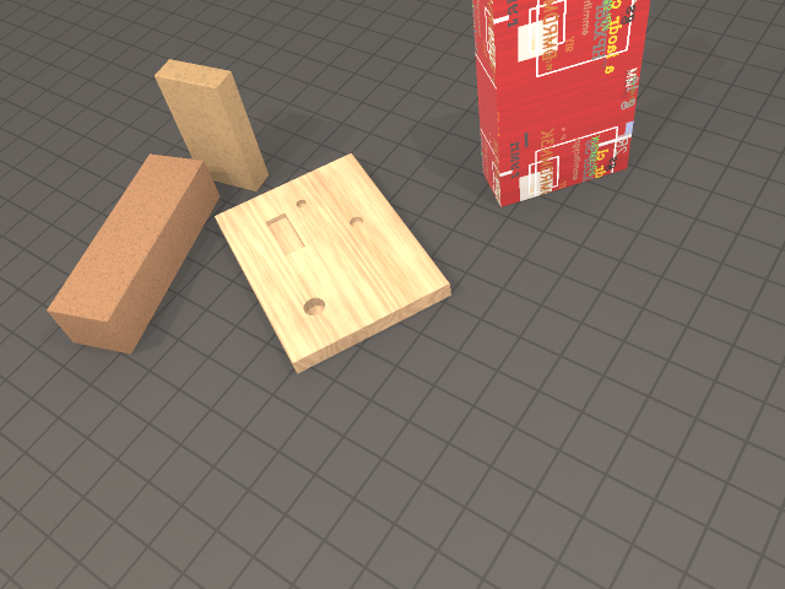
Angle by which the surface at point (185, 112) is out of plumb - 0°
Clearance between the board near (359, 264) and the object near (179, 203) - 1 centimeter
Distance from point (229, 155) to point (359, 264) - 12 centimeters
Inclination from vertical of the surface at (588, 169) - 0°
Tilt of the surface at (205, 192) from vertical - 0°
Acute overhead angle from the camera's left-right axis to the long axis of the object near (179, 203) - 73°
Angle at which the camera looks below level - 52°
